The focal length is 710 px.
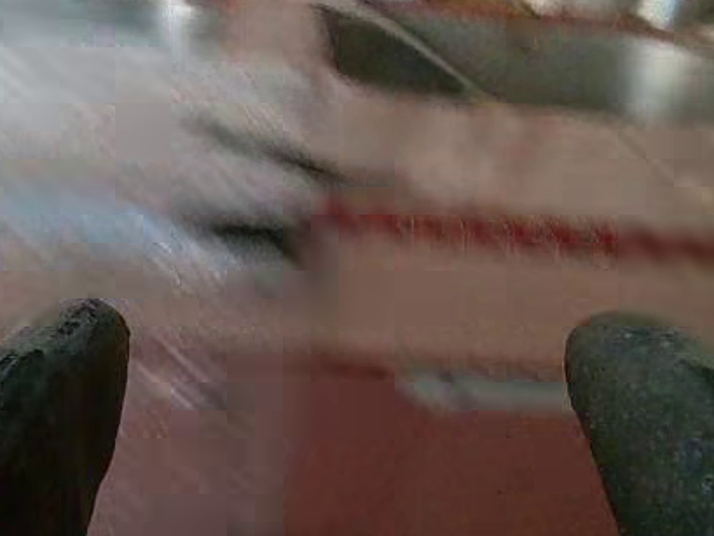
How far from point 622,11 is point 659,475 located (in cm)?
80.6

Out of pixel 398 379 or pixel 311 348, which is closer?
pixel 311 348

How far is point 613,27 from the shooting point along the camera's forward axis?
771 millimetres

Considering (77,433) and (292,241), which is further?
(292,241)

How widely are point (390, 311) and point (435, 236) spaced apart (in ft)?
0.132

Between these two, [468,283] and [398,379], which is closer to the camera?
[468,283]

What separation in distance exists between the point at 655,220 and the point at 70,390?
1.049ft

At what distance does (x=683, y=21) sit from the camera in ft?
2.546

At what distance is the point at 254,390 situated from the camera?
35.0cm

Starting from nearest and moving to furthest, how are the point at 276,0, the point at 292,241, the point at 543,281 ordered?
the point at 292,241 → the point at 543,281 → the point at 276,0

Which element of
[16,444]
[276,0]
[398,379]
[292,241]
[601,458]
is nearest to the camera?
[16,444]

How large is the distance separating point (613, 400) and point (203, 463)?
326mm

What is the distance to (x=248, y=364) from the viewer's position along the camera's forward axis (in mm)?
331

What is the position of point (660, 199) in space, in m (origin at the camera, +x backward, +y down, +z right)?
(-0.364, -0.033, 0.149)

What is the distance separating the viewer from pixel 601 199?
0.354 metres

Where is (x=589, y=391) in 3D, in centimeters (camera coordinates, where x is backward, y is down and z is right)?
(-9.9, 1.7, 3.1)

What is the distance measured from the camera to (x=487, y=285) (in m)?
0.317

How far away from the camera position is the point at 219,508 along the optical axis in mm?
416

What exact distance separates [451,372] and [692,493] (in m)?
0.279

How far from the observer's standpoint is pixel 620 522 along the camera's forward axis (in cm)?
9.0

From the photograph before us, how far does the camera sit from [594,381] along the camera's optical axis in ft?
0.322

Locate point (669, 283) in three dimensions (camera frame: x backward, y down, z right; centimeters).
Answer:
(-32.5, 0.7, 13.7)

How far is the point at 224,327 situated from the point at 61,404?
9.03 inches
